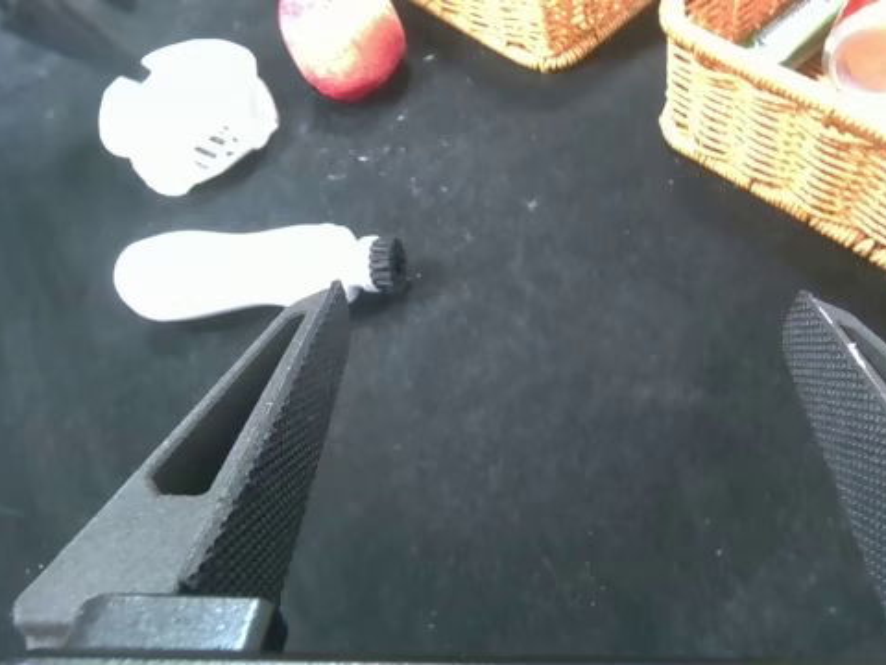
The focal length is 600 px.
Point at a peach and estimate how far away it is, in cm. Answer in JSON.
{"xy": [342, 41], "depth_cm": 34.5}
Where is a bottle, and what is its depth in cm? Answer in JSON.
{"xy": [240, 274], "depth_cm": 29.5}
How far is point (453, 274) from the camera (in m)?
0.30
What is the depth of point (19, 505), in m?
0.29
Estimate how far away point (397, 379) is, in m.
0.28
